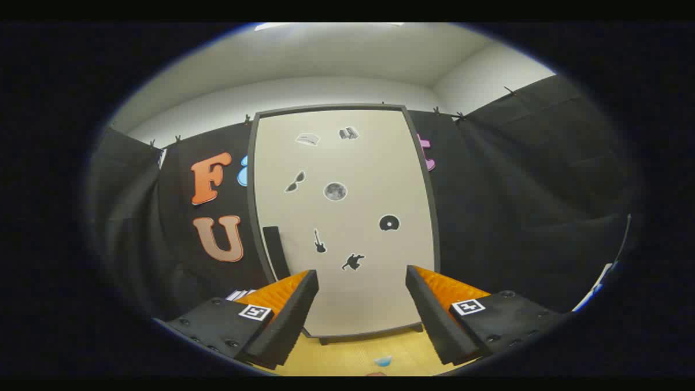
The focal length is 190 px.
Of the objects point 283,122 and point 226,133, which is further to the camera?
point 226,133

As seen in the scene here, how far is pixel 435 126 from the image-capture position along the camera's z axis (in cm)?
116.1

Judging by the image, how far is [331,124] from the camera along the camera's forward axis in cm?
39.6

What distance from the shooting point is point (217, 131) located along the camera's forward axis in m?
0.899

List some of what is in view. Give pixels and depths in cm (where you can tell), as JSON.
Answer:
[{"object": "narrow black upright handle", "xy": [275, 251], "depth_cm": 31.6}, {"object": "pale yellow wooden tabletop", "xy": [343, 358]}]

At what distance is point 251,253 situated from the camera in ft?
2.500

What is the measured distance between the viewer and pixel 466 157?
1.112 meters

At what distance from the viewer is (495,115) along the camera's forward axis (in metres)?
0.866

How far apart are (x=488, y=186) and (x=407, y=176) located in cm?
97.6

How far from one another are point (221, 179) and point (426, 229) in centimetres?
94.4

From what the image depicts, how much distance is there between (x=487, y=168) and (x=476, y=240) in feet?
1.802

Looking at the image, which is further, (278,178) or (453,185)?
(453,185)

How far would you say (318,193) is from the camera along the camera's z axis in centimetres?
36.5

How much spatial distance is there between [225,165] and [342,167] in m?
0.789

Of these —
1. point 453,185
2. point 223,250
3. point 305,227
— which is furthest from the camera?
point 453,185

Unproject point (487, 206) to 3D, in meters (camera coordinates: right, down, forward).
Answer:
(0.903, 0.068, 0.980)

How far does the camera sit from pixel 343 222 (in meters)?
0.363

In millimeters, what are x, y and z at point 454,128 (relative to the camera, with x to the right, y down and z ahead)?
(786, -593, 1178)
